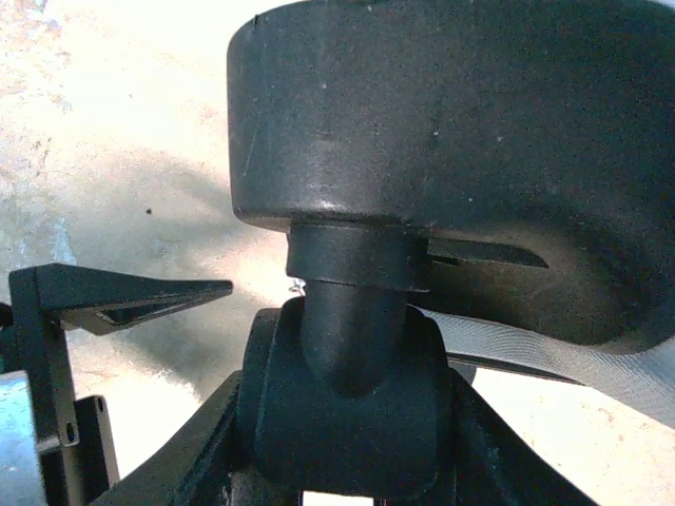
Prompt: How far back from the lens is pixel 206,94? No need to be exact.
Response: about 27cm

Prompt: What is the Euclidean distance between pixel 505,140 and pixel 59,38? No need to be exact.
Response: about 34cm

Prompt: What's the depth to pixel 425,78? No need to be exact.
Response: about 5cm

